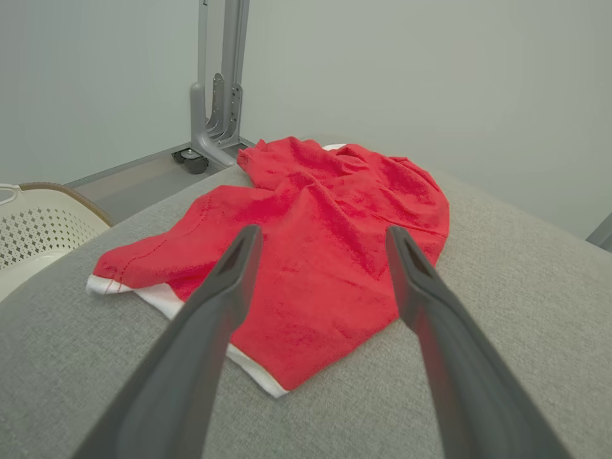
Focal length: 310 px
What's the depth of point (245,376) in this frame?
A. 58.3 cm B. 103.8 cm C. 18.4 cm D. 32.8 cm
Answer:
C.
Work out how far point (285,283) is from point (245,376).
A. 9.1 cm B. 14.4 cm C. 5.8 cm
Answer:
C.
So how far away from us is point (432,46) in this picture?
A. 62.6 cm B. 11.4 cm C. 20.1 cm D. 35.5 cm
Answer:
A.
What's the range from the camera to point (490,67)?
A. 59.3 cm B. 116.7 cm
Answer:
A.
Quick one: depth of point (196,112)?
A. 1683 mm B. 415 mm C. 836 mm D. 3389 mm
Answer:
C.
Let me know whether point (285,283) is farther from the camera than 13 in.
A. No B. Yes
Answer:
A.
